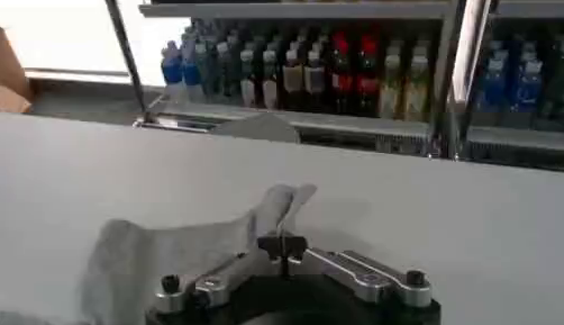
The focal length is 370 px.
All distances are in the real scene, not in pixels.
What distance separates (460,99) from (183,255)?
0.920 metres

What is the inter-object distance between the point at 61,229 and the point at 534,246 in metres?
0.339

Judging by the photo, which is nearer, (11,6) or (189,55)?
(189,55)

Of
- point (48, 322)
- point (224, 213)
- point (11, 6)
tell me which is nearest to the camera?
point (48, 322)

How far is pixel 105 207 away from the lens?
303 millimetres

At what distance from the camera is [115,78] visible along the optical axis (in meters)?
2.208

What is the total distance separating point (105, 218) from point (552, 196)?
0.339 metres

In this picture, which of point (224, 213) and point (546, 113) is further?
point (546, 113)

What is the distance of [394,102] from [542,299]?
35.76 inches

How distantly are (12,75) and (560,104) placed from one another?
269.3 cm

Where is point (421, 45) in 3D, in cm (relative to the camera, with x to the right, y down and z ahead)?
(39.9, -33.3, 107.3)

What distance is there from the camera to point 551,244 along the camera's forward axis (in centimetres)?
24.1

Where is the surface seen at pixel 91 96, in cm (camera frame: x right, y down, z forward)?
(-123.7, -42.9, 237.0)

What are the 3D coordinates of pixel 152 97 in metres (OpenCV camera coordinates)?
(-0.766, -0.383, 2.171)

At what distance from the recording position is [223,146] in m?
0.360

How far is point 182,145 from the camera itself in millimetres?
368

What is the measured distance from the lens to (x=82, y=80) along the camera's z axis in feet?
7.468

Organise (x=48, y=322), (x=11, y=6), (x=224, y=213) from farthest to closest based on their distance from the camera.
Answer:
(x=11, y=6) > (x=224, y=213) > (x=48, y=322)

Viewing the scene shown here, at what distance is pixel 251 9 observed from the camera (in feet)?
3.399

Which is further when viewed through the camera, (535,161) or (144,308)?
(535,161)

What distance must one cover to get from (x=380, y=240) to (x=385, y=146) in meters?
0.903

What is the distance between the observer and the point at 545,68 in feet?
3.087

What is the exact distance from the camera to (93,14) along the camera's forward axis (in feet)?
6.584
